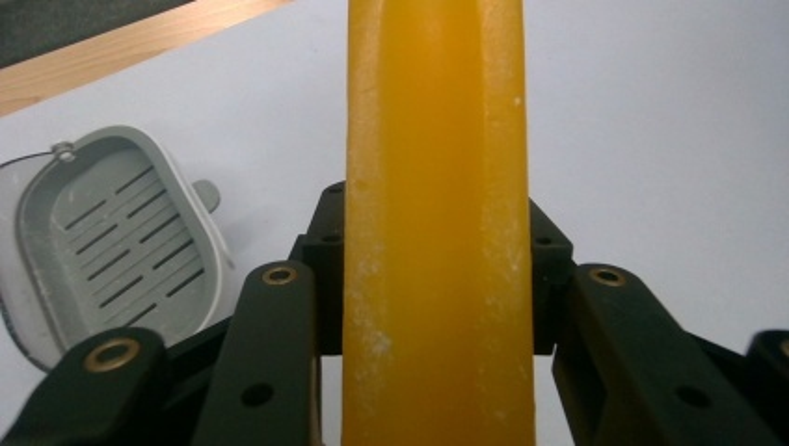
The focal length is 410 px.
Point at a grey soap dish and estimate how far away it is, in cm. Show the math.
Location: (123, 257)
Edges: (18, 257), (211, 222)
Size in pixels = √((211 − 18)² + (257 − 222)²) = 196 px
True size ≈ 9.8 cm
Depth = focal length × true size / size in pixels = 410 × 9.8 / 196 = 20.5 cm
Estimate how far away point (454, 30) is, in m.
0.074
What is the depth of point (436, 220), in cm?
7.2
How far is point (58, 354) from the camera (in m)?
0.175
